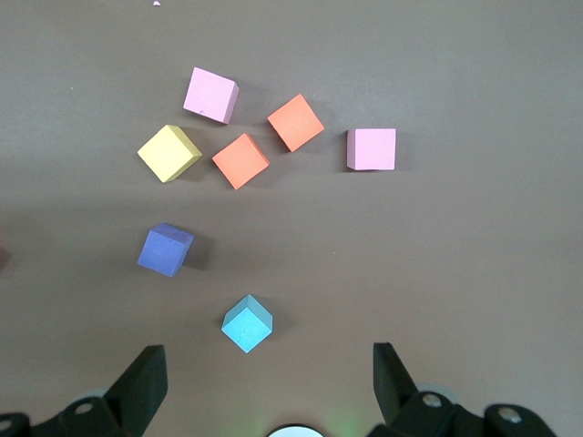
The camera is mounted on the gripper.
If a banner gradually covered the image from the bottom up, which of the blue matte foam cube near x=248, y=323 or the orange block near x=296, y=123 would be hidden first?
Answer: the blue matte foam cube
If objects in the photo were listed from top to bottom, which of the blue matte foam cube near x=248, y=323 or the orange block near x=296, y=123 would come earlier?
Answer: the orange block
